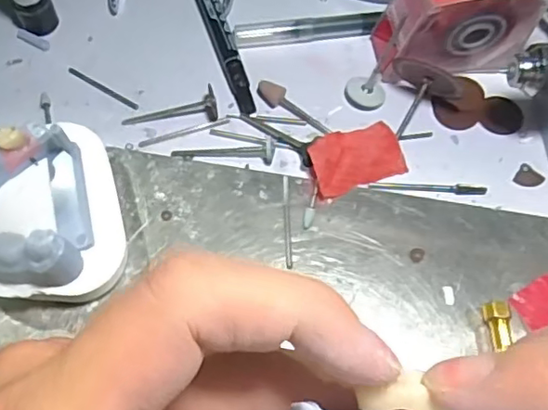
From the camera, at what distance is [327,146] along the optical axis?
257 millimetres

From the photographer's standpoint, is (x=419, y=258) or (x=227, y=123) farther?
(x=227, y=123)

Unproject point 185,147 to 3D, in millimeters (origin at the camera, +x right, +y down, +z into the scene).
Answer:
(-42, -27, 271)

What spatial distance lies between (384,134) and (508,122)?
62 millimetres

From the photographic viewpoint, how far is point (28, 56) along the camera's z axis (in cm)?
29.1

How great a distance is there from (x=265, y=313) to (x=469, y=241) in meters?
0.168

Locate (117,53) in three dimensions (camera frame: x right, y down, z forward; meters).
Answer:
(-0.080, -0.077, 0.293)

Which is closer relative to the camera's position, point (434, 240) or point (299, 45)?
point (434, 240)

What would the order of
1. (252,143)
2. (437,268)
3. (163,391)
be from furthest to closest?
(252,143)
(437,268)
(163,391)

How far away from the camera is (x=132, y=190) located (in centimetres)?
25.8

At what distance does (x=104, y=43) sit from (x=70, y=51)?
0.018 meters

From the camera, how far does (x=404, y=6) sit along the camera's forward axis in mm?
270

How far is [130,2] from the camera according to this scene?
308 mm

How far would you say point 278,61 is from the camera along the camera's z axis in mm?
290

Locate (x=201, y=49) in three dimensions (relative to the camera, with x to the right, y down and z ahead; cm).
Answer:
(-3.7, -7.9, 29.7)

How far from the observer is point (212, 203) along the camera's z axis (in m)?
0.258

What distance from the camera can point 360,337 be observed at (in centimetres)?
11.6

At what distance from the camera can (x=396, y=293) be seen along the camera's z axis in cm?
24.2

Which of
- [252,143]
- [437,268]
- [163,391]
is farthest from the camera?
[252,143]

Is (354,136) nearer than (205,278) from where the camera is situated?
No

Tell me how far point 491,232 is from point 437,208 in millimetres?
24

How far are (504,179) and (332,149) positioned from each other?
0.079 metres

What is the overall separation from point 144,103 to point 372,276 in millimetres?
135
